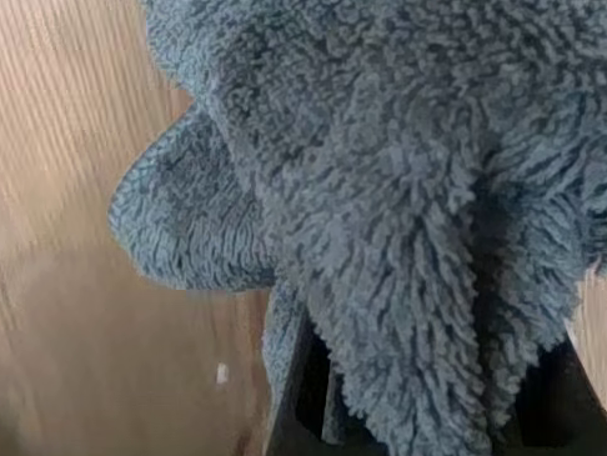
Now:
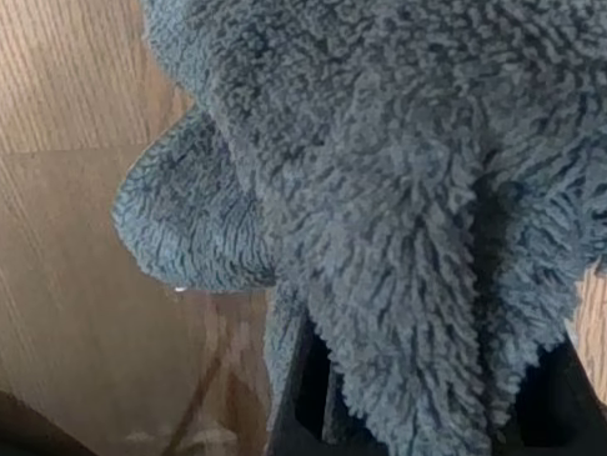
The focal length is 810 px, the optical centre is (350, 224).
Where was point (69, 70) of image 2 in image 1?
[115, 170]
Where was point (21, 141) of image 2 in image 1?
[70, 238]
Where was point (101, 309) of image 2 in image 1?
[146, 397]
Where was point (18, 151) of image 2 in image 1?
[67, 247]
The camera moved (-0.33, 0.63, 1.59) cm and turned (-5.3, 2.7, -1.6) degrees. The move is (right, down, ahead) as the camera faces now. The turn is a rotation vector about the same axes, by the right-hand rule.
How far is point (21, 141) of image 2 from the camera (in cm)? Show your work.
In image 1: (70, 238)
Lens distortion: small
With the camera's turn undone = (70, 238) rotated by (5.3, -2.7, 1.6) degrees = (26, 154)
Shift in y = 154 - 141 = 13 px
Pixels from centre = 154 - 224 = -70 px
Depth = (focal length × move down - pixels from centre × move ahead) / shift = (810 × 0.63 - (-70) × 1.59) / 13 = (510.3 - (-111.3)) / 13 = 621.6 / 13 = 47.8 cm
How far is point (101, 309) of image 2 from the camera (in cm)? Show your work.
In image 1: (146, 397)
Lens distortion: small
With the camera's turn undone = (146, 397) rotated by (5.3, -2.7, 1.6) degrees = (105, 315)
Shift in y = 315 - 309 = 6 px, too small to triangulate
Depth ≈ 51.9 cm
